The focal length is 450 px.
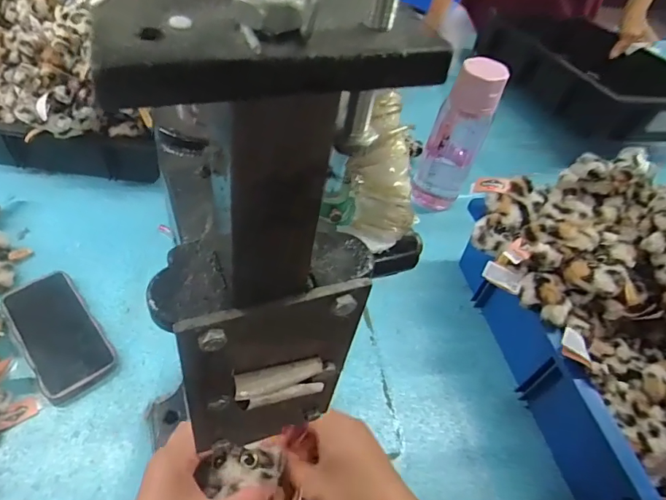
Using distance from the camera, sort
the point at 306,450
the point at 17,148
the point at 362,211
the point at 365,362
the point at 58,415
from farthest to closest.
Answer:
the point at 17,148, the point at 365,362, the point at 58,415, the point at 306,450, the point at 362,211

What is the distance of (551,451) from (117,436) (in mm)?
457

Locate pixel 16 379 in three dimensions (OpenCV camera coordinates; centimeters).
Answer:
(-35.0, 14.3, 46.5)

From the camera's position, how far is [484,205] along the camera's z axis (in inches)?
23.40

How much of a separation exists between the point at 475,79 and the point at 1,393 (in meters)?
0.683

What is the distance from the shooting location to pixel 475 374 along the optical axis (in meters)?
0.578

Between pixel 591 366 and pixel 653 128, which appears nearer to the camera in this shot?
pixel 591 366

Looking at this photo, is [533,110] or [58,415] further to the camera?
[533,110]

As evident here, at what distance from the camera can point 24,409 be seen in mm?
451

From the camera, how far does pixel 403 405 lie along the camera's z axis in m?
0.531

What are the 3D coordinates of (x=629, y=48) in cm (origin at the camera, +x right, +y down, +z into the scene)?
(68.2, -47.0, 110.8)

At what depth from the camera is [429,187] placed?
0.745m

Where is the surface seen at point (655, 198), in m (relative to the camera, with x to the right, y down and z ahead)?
(0.385, -0.064, 0.585)

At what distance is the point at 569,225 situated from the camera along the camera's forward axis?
0.533m

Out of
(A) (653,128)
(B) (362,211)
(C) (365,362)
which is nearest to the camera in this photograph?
(B) (362,211)

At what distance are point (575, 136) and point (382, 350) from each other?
66.9 centimetres

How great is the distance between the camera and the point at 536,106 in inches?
38.67

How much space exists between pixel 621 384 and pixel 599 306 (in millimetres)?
83

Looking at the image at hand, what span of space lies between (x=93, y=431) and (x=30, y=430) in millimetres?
64

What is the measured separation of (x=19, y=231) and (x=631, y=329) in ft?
2.619

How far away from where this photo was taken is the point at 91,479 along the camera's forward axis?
423 millimetres

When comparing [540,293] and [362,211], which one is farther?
[540,293]

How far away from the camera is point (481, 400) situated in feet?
1.806
